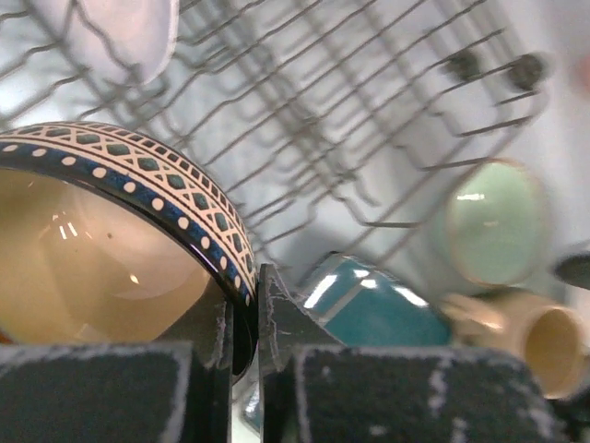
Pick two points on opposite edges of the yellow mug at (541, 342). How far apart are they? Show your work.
Real size ≈ 13.3 cm
Endpoints: (467, 296), (585, 370)
Size in pixels = √((585 - 467)² + (370 - 296)²) = 139 px
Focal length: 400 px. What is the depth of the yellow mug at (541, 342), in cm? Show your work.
Distance = focal length · real size / size in pixels = 400 · 13.3 / 139 = 38.3 cm
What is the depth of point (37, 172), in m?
0.09
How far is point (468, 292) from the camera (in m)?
0.44
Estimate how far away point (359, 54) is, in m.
0.39
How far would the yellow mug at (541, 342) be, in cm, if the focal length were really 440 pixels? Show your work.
Distance = focal length · real size / size in pixels = 440 · 13.3 / 139 = 42.1 cm
